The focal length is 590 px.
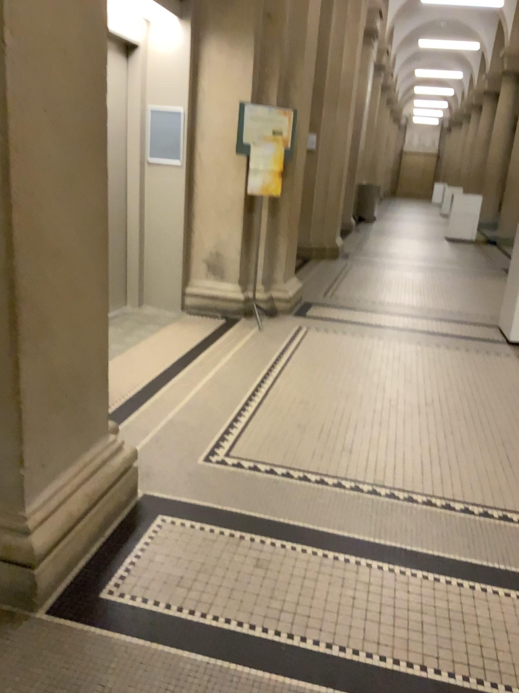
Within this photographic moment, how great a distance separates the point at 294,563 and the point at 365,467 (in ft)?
2.77

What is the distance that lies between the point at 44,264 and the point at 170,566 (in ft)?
3.65

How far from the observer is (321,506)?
98.4 inches

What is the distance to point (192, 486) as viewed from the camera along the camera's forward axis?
257 cm

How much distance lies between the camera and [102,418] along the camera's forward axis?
230cm

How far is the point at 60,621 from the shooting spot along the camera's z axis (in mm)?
1785

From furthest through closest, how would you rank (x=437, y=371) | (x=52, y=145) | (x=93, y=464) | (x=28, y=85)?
(x=437, y=371), (x=93, y=464), (x=52, y=145), (x=28, y=85)

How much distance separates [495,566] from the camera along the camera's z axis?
2180 millimetres

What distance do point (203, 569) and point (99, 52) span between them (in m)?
1.76

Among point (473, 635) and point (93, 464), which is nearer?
point (473, 635)

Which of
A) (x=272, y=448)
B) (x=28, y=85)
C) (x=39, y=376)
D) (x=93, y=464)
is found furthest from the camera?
(x=272, y=448)

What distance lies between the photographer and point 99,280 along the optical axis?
6.90 feet

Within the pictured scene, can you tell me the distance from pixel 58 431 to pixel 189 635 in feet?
2.54

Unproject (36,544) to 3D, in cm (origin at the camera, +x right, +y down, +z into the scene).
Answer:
(-69, 61, 181)

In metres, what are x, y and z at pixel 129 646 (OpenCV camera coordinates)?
(-0.38, 0.88, 1.72)

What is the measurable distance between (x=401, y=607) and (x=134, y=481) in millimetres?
1179

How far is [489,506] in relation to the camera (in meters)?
2.55

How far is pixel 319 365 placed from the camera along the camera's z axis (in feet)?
13.8

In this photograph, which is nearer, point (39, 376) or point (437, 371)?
point (39, 376)

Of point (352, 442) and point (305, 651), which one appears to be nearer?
point (305, 651)

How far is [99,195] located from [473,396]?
2810mm

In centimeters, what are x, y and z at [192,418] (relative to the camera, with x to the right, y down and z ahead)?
(-37, 40, 324)

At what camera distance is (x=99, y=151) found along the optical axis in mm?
1965
